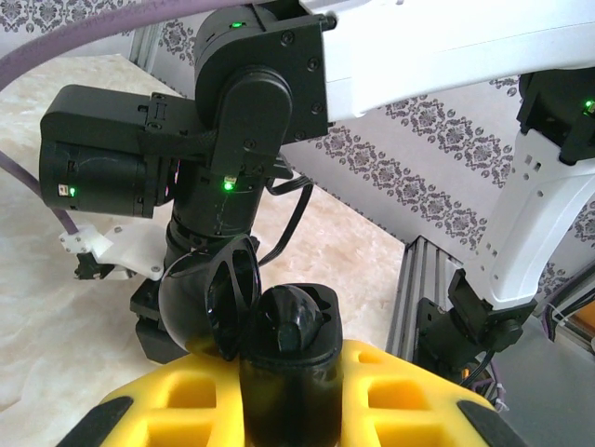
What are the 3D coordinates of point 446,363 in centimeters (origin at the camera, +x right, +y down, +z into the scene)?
(20.3, 17.9, 47.4)

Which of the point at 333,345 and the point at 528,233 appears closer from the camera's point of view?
the point at 333,345

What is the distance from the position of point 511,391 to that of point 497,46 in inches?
20.29

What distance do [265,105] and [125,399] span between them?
0.464 feet

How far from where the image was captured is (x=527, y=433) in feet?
1.55

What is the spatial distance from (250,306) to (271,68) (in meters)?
0.13

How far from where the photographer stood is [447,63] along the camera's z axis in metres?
0.20

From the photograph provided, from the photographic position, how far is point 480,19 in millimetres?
185

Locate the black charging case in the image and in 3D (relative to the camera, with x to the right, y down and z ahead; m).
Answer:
(288, 382), at (0.000, 0.027, 0.063)

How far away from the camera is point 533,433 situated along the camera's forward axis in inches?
18.83

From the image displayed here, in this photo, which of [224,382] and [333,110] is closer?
[224,382]

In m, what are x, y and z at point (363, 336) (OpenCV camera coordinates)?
(0.093, 0.140, 0.466)

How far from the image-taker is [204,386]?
6.8 centimetres

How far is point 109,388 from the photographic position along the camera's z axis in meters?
0.29

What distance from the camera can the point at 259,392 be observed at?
2.55 inches

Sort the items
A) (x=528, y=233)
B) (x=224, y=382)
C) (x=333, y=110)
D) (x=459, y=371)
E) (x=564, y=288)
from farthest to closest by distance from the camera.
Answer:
(x=564, y=288)
(x=459, y=371)
(x=528, y=233)
(x=333, y=110)
(x=224, y=382)

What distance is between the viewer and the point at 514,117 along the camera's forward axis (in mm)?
624

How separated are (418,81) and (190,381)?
0.626 ft
